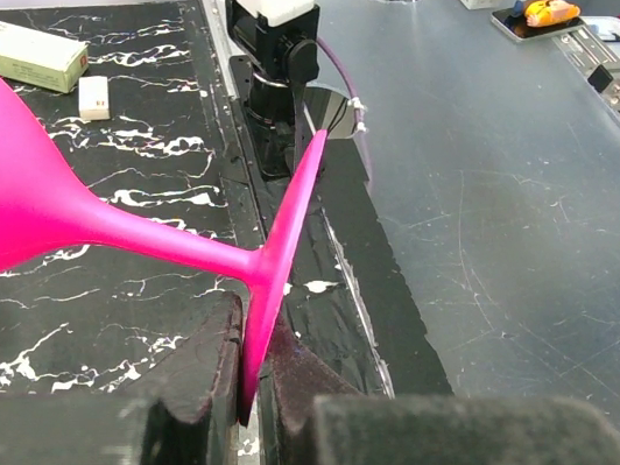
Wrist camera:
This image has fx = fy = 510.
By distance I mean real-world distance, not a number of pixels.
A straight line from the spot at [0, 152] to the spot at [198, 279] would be 0.34 meters long.
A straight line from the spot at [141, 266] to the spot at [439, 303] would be 0.28 meters long.
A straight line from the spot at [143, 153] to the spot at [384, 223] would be 0.26 meters long.
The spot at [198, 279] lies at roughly 0.45 meters from the camera.
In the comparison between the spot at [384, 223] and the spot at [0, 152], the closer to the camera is the spot at [0, 152].
